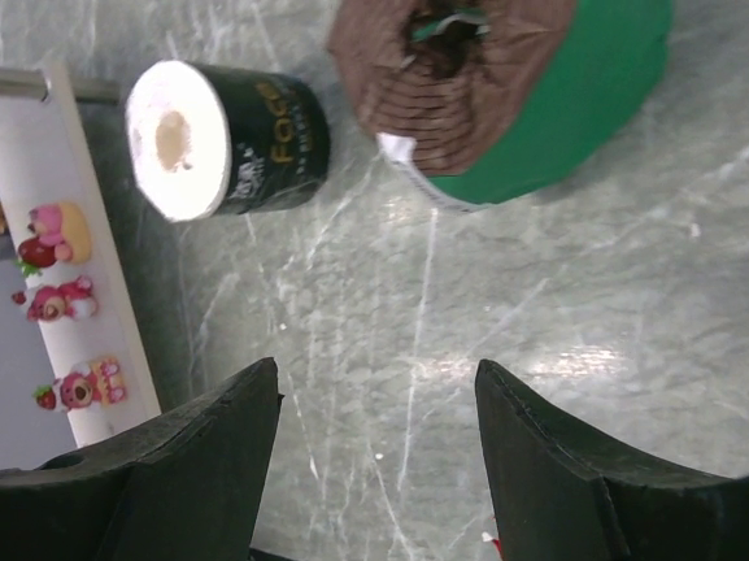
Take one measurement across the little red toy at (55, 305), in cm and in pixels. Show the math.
Real span ≈ 3.3 cm
Opposite edges: (51, 285), (58, 318)
Apparent span = √((58 - 51)² + (318 - 285)²) = 34 px
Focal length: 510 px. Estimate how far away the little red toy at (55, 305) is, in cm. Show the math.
Distance = focal length × real span / apparent span = 510 × 3.3 / 34 = 49.5 cm
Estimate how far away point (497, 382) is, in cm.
12.2
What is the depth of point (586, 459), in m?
0.077
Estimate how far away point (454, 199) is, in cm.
23.8
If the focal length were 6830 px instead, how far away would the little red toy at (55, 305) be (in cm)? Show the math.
Distance = focal length × real span / apparent span = 6830 × 3.3 / 34 = 662.9 cm
